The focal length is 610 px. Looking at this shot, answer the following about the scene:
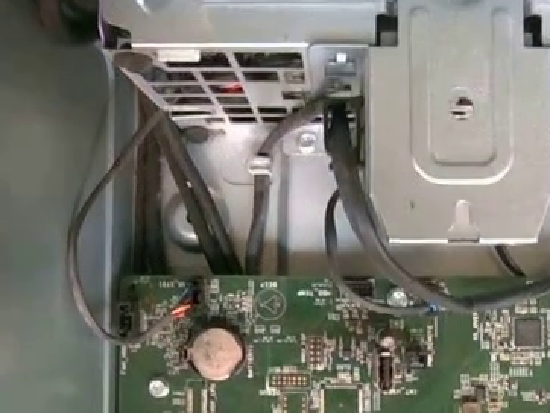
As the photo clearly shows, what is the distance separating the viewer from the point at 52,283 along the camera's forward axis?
0.639 ft

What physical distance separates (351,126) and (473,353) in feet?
0.357

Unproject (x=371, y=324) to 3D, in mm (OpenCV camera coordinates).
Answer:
(38, 47, 234)

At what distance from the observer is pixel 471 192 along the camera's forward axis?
0.155m

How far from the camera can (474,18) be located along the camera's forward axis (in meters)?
0.160

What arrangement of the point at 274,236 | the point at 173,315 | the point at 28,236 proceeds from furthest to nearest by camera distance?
the point at 274,236, the point at 173,315, the point at 28,236

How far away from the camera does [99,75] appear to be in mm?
235

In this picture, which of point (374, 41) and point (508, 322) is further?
point (508, 322)

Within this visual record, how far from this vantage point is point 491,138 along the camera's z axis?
156mm

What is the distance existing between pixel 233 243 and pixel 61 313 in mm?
81

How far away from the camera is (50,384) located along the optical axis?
192 millimetres

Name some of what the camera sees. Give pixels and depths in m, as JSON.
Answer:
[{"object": "round silver coin battery", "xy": [218, 351], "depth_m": 0.231}]

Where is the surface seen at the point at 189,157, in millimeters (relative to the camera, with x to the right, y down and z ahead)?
(-35, -20, 254)

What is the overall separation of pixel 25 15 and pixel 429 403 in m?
0.191

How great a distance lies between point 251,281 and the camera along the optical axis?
24.0 cm

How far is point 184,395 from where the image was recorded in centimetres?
23.7

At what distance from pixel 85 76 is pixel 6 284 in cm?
8.8

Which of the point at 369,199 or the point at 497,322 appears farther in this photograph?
the point at 497,322
